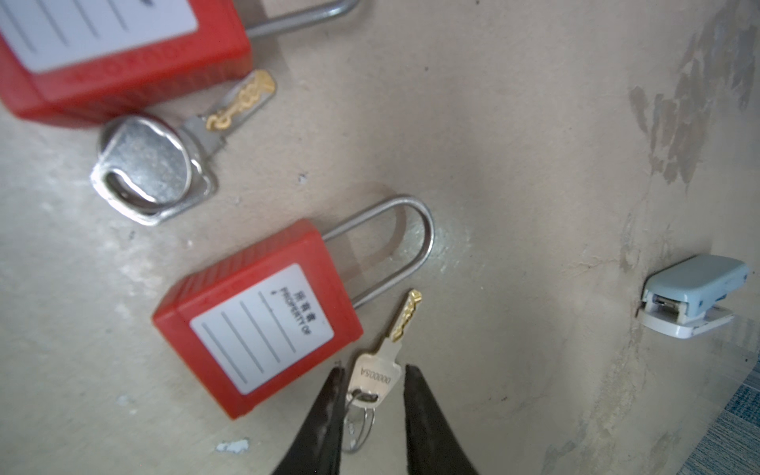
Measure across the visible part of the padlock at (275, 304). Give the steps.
Real size ≈ 8.7 cm
Endpoints: (186, 364), (425, 205)
Size in the image = √((425 - 186)² + (364 - 205)²) = 287 px
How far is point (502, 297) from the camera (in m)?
0.145
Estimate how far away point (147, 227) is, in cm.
7.6
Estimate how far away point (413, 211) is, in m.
0.110
